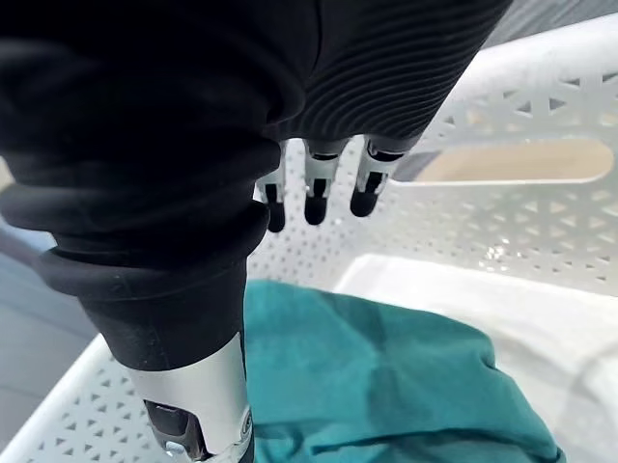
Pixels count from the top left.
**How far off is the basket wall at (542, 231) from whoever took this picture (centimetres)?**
20.8

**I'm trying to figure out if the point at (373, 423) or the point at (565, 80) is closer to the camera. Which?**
point at (565, 80)

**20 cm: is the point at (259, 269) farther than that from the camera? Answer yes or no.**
yes

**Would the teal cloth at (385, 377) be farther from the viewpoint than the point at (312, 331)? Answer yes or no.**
no

